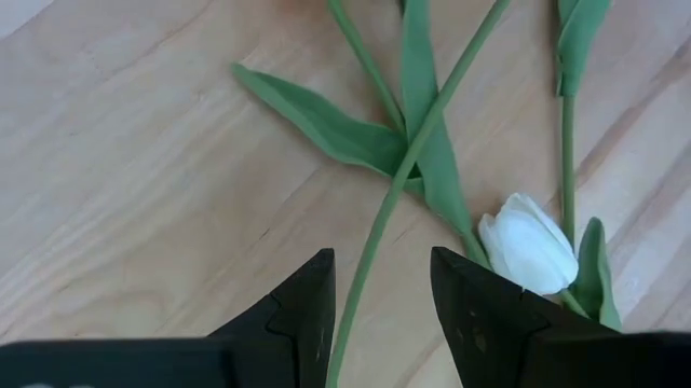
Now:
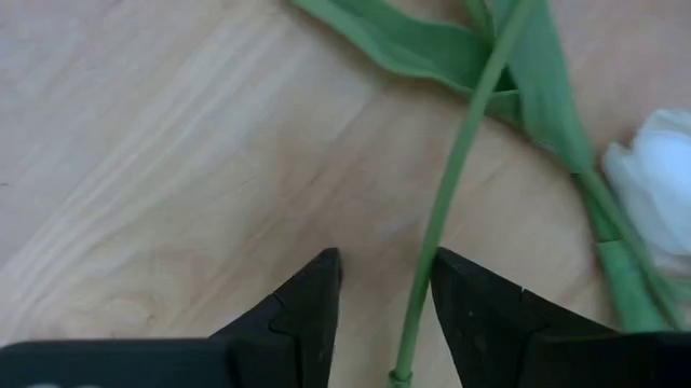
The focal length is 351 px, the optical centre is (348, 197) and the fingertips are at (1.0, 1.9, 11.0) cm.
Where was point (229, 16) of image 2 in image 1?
[204, 99]
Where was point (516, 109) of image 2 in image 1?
[421, 189]
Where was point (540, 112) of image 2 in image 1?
[437, 193]
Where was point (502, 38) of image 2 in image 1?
[414, 142]
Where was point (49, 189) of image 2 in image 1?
[24, 236]
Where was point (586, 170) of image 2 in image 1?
[466, 233]
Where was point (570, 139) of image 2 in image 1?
[456, 213]
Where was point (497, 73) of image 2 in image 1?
[410, 167]
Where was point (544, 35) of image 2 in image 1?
[443, 143]
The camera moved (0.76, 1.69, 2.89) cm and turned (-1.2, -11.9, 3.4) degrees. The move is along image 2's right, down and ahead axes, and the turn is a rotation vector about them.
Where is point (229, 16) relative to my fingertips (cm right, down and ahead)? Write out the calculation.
Match in image 1: (204, 99)
Lens distortion: small
With the camera's turn undone = (204, 99) rotated by (1.2, 11.9, -3.4) degrees = (278, 103)
Shift in y = 103 - 16 = 87 px
Pixels from centre = 103 - 197 = -94 px
Depth = (focal length * move down - pixels from centre * move ahead) / shift = (351 * 1.69 - (-94) * 2.89) / 87 = (593.19 - (-271.66)) / 87 = 864.85 / 87 = 9.9 cm
Right of the camera = (x - centre x) * depth / focal length = (229 - 348) * 9.9 / 351 = -3.4 cm
Down from the camera = (y - centre y) * depth / focal length = (16 - 197) * 9.9 / 351 = -5.1 cm
Offset = (right, down, depth) - fingertips = (-3.4, -5.1, 9.9) - (1.0, 1.9, 11.0) = (-4.4, -7.0, -1.1) cm
Would closing now pinch that exact spot? no
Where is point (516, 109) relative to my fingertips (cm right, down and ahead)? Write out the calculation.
Match in image 1: (421, 189)
Lens distortion: small
With the camera's turn undone = (421, 189) rotated by (1.2, 11.9, -3.4) degrees = (501, 174)
Shift in y = 174 - 109 = 65 px
Pixels from centre = 174 - 197 = -23 px
Depth = (focal length * move down - pixels from centre * move ahead) / shift = (351 * 1.69 - (-23) * 2.89) / 65 = (593.19 - (-66.47)) / 65 = 659.66 / 65 = 10.1 cm
Right of the camera = (x - centre x) * depth / focal length = (516 - 348) * 10.1 / 351 = 4.8 cm
Down from the camera = (y - centre y) * depth / focal length = (109 - 197) * 10.1 / 351 = -2.5 cm
Offset = (right, down, depth) - fingertips = (4.8, -2.5, 10.1) - (1.0, 1.9, 11.0) = (3.8, -4.4, -0.9) cm
Would closing now pinch that exact spot? no
